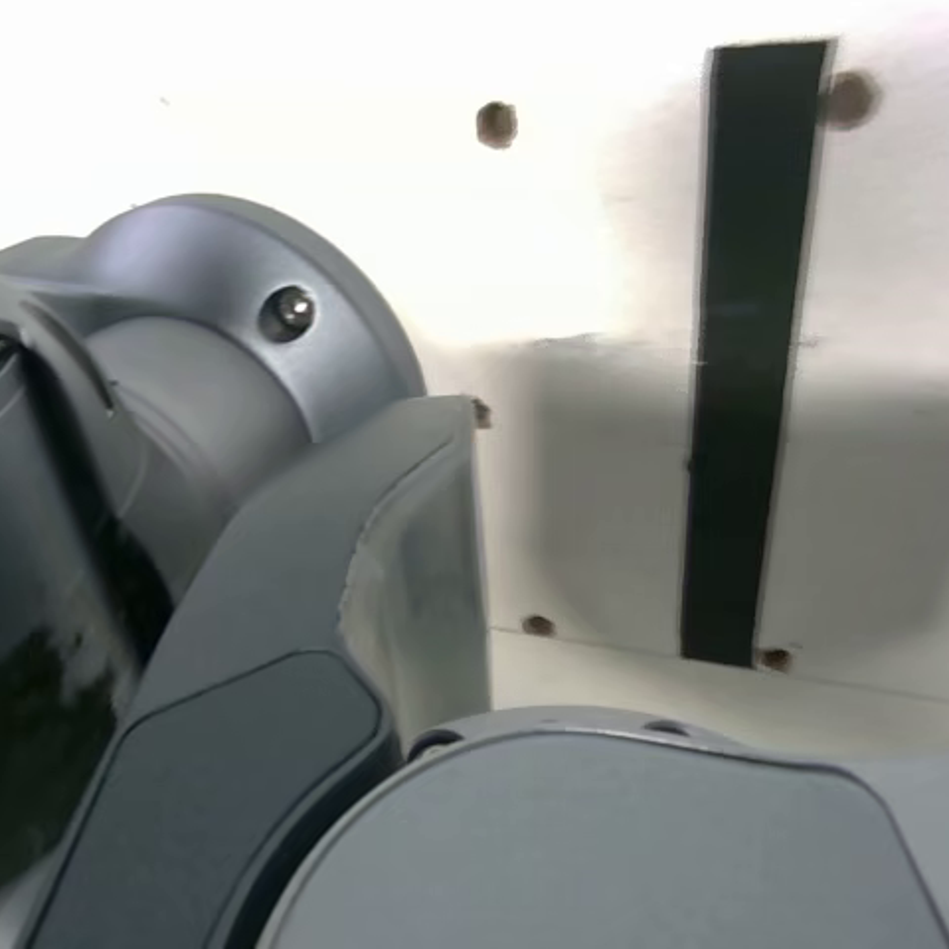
<question>Can you tell how far the strip at (748, 337) is from the camera?</question>
<answer>About 16.1cm from the camera.</answer>
<question>Give your best guess for how wide the strip at (748, 337) is.</question>
<answer>About 2.0cm.</answer>
